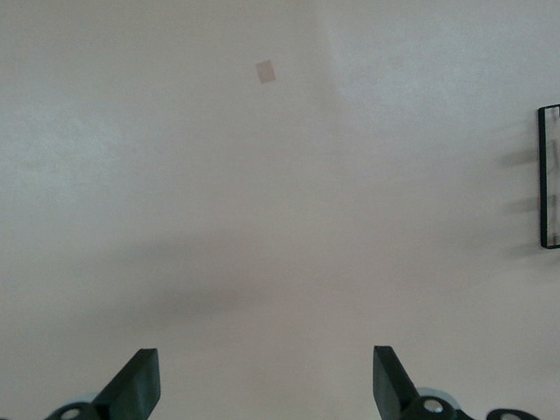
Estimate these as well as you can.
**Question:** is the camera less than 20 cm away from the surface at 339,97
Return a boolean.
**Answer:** false

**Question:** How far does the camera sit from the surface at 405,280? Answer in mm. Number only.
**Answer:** 590

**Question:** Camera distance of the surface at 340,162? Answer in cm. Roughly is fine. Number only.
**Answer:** 56

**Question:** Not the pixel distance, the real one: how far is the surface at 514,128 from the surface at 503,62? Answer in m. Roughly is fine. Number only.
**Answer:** 0.10

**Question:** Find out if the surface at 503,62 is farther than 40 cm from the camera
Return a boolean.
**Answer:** true

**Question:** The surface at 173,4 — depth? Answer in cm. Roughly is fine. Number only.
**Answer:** 53

